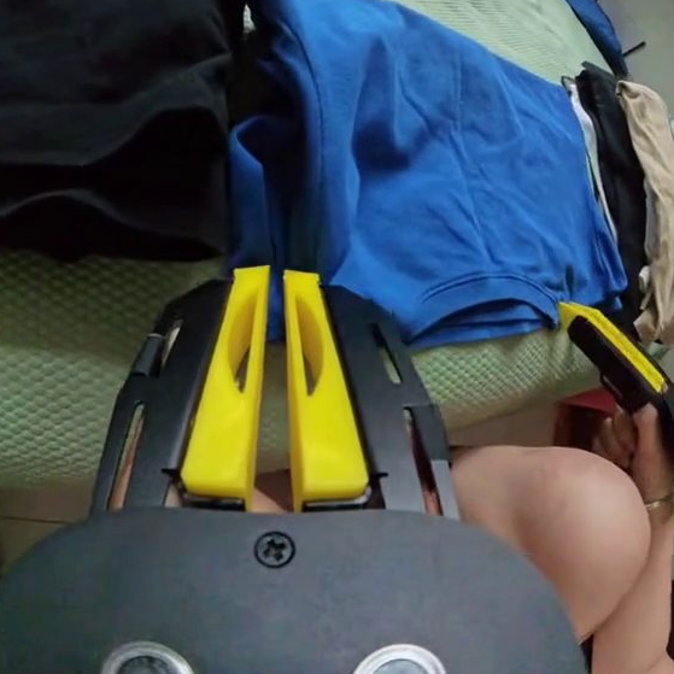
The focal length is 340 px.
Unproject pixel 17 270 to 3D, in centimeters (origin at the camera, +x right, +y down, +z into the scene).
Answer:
(-20.3, -3.7, 15.0)

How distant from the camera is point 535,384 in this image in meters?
0.399

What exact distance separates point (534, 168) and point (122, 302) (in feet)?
1.589

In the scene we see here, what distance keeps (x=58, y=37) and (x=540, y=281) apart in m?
0.475

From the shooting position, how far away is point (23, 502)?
1.790 feet

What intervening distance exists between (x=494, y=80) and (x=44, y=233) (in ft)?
1.638

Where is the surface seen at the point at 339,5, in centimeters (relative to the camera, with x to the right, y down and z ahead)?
(1.6, -28.5, 20.5)

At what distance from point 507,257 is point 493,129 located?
160 mm

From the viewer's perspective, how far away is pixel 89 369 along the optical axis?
18.1cm

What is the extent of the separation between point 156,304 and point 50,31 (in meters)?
0.195

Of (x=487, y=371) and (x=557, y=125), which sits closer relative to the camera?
(x=487, y=371)

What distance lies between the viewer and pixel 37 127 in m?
0.105

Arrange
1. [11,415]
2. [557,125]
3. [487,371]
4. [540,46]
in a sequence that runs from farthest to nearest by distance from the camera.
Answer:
[540,46] > [557,125] > [487,371] > [11,415]

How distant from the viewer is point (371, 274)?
25.7 cm

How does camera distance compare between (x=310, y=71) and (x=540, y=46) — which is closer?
(x=310, y=71)

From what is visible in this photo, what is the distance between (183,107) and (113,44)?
92 mm

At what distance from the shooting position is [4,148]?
9.4cm

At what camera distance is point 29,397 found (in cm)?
16.1

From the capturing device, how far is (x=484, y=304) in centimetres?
31.0

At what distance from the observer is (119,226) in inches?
5.08

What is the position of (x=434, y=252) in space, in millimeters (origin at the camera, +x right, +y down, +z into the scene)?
(87, -72, 287)

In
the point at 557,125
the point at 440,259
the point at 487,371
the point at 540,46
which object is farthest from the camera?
the point at 540,46

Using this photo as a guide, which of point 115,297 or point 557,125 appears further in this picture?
point 557,125
